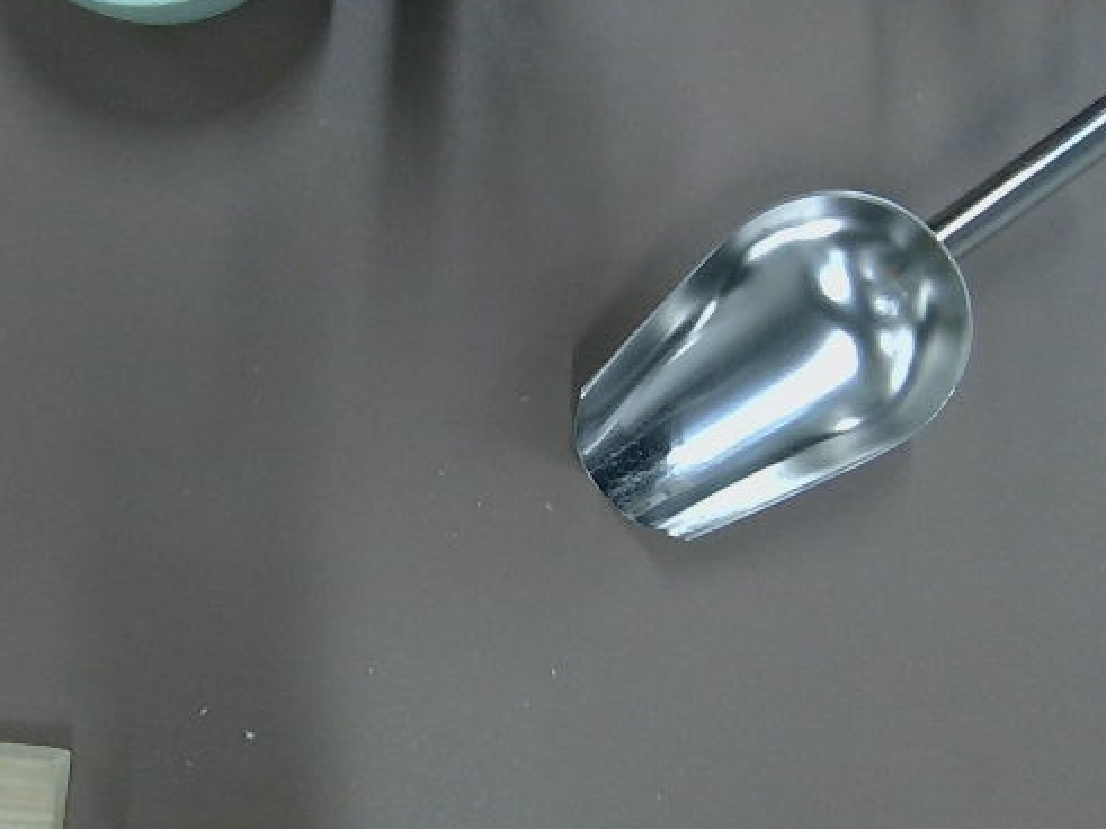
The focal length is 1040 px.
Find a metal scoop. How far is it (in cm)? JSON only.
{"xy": [814, 341], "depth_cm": 39.0}
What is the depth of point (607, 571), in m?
0.408
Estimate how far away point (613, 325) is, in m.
0.416
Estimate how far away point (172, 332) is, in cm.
41.1
